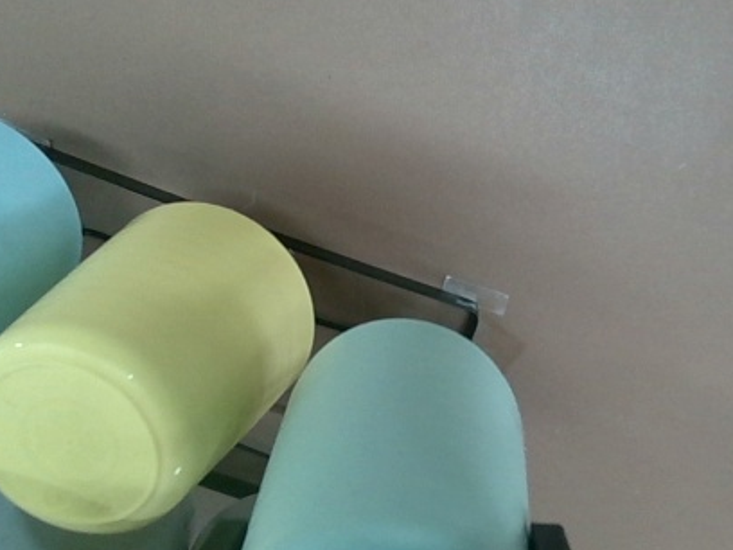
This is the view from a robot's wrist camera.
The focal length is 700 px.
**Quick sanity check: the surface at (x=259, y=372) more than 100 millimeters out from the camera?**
yes

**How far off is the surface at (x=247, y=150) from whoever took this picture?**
around 309 millimeters

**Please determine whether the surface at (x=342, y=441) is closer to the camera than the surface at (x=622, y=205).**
yes

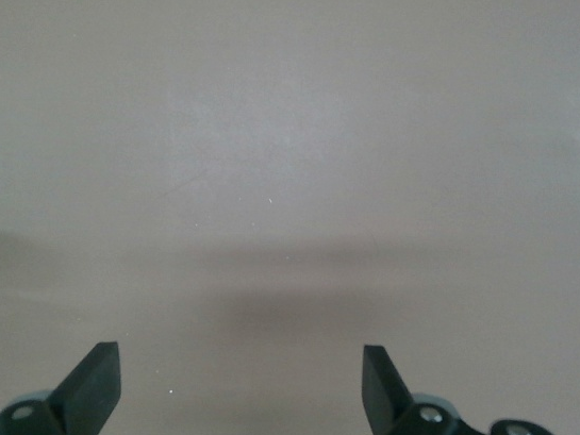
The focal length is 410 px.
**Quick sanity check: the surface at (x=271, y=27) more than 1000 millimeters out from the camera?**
no

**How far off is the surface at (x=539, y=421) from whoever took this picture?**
around 592 millimeters

